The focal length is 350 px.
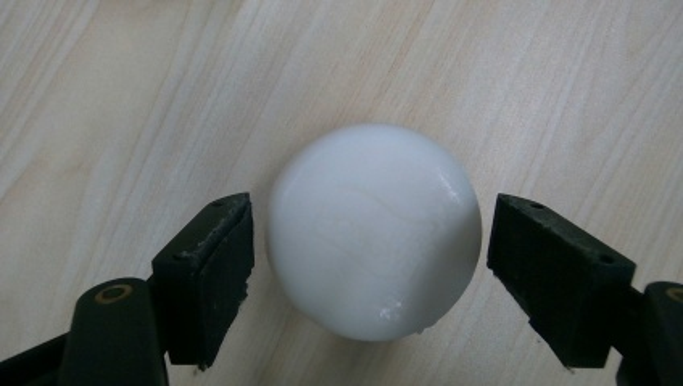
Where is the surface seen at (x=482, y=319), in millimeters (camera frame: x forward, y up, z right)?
(135, -49, 55)

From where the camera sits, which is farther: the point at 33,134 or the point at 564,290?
the point at 33,134

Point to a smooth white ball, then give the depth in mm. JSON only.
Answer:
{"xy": [374, 234], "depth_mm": 82}

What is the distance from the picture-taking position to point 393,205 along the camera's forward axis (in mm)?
84

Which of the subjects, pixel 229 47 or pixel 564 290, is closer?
pixel 564 290

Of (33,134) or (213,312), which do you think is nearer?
(213,312)

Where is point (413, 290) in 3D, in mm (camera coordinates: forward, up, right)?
(99, -28, 20)

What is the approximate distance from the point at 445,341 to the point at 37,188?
16.5 centimetres

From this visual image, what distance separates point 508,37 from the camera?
13.8cm

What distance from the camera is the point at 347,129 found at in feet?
0.296

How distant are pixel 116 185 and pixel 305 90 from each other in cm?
8.0

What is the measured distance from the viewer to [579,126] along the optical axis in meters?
0.138

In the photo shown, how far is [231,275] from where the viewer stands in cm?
8.0

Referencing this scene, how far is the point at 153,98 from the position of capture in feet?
0.435

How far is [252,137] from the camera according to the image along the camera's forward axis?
0.133 metres

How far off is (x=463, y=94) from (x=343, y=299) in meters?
0.093

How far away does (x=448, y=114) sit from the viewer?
0.136 meters

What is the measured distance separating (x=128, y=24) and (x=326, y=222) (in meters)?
0.117
